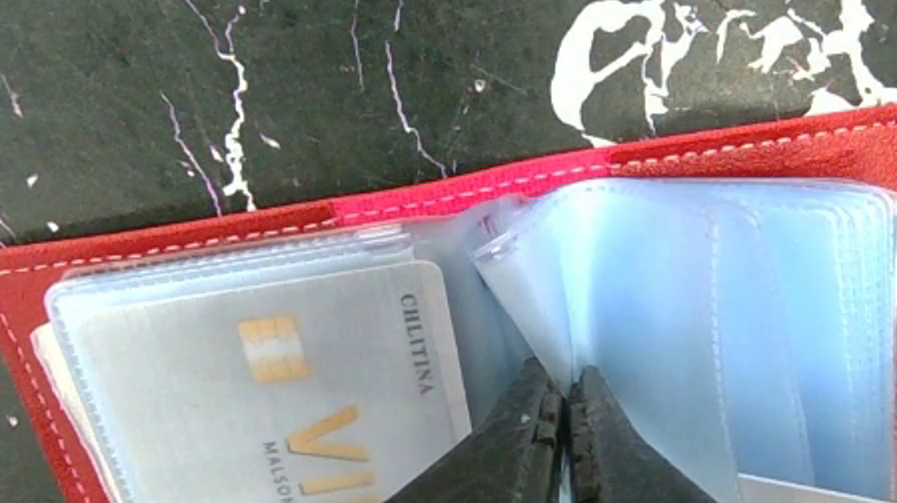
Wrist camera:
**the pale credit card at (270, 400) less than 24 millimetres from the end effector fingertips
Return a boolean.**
False

